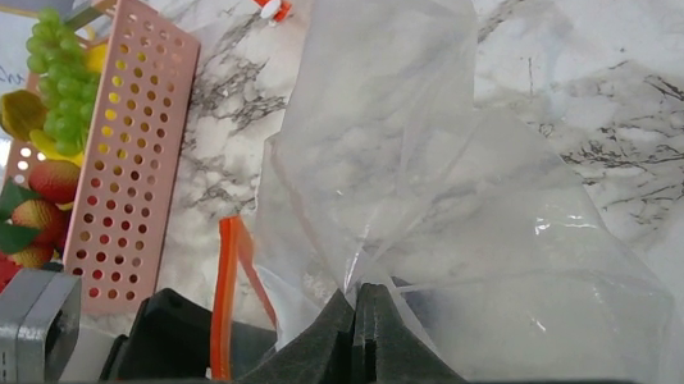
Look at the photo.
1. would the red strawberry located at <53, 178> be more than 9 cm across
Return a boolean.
False
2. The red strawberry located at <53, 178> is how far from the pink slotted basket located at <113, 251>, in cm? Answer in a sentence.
The vector from the pink slotted basket located at <113, 251> to the red strawberry located at <53, 178> has a length of 7.6 cm.
